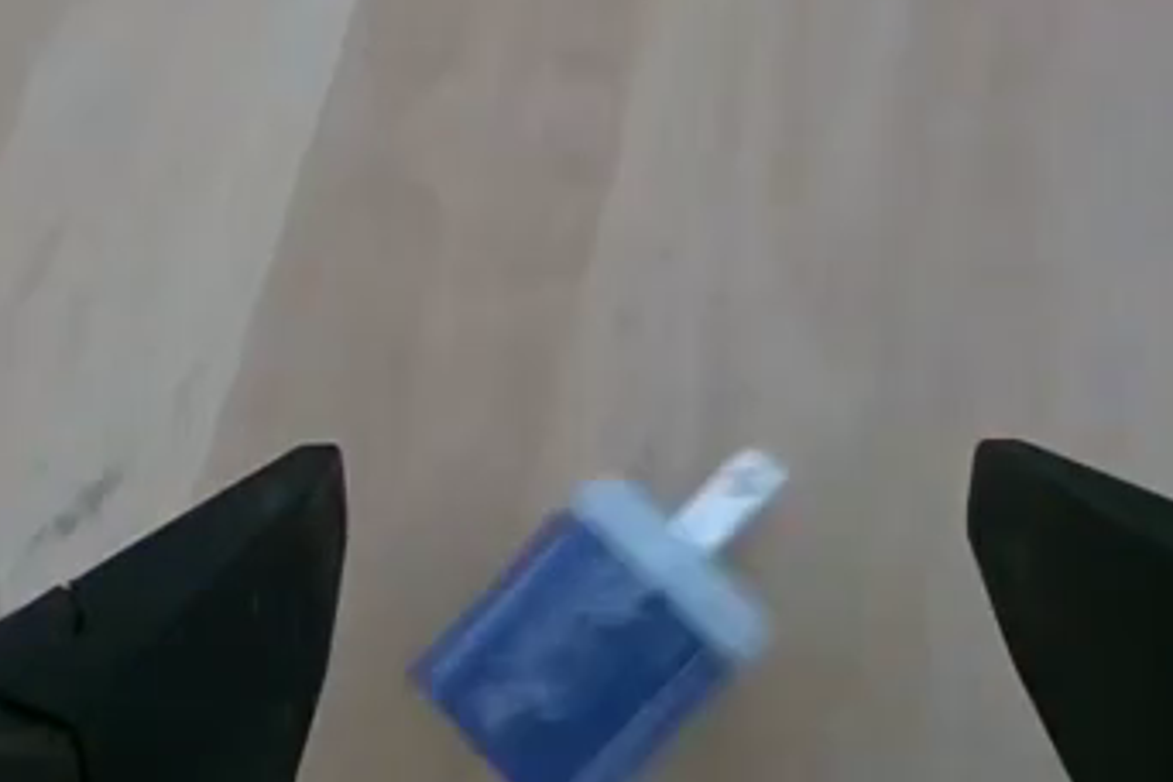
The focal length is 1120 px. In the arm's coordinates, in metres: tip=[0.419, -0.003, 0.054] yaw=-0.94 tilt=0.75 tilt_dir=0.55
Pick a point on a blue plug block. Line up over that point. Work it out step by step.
Blue plug block: at (584, 629)
Where the gripper would land: (624, 522)
Gap right in the image: about -0.005 m
Gap up in the image: about -0.011 m
Image right, in the arm's axes = (cos(yaw), sin(yaw)) = (cos(-0.94), sin(-0.94)) = (0.590, -0.808)
Image up, in the arm's axes = (-sin(yaw), cos(yaw)) = (0.808, 0.590)
Move = gap right * image right + gap up * image up = -0.005 * (0.590, -0.808) + (-0.011) * (0.808, 0.590) = (-0.012, -0.002) m
New position = tip + move = (0.419, -0.003) + (-0.012, -0.002) = (0.407, -0.005) m
Length of the move = sqrt((-0.012)^2 + (-0.002)^2) = 0.012 m
Lined up to begin with (within 0.02 m)? 0.012 < 0.02, so yes
